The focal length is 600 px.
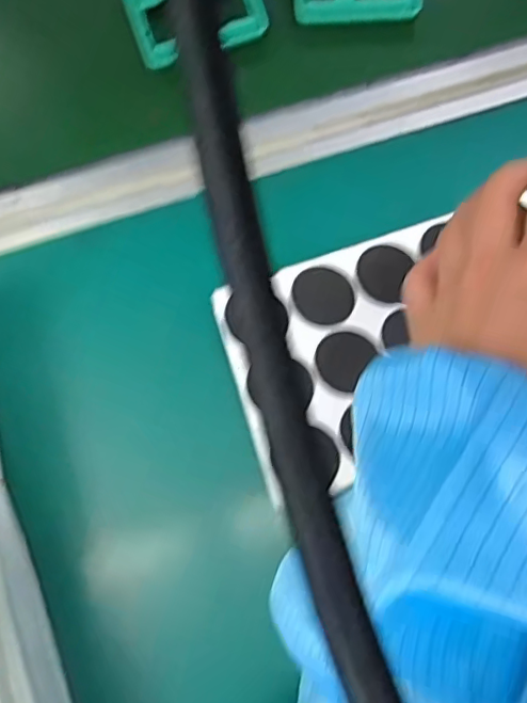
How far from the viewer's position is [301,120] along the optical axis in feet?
1.17

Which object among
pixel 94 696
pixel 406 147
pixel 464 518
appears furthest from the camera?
pixel 406 147

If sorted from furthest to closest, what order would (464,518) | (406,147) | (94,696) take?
1. (406,147)
2. (94,696)
3. (464,518)

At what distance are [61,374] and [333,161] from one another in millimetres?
196

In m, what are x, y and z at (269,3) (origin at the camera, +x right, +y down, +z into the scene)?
(0.004, -0.225, 0.366)

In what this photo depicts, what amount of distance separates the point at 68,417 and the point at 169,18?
9.97 inches

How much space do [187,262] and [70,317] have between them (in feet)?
0.23

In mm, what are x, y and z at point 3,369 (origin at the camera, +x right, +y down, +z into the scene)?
(-137, 7, 335)

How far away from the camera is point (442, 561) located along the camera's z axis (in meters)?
0.15

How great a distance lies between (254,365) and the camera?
0.32 meters

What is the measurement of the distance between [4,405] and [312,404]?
161 millimetres

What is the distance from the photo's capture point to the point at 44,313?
34.5 centimetres

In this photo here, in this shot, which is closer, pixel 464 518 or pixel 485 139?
pixel 464 518

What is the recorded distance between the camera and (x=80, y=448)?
342mm

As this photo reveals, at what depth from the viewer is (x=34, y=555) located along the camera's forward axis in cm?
31.7

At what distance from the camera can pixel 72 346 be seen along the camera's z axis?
34.7cm

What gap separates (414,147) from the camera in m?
0.34

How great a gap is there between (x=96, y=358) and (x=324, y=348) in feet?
0.43

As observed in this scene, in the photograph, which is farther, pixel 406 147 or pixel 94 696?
pixel 406 147

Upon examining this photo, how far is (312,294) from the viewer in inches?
12.66

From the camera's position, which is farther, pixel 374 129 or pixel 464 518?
pixel 374 129

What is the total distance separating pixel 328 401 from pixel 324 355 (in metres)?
0.02

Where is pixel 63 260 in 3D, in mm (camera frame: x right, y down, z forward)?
(-113, -53, 347)
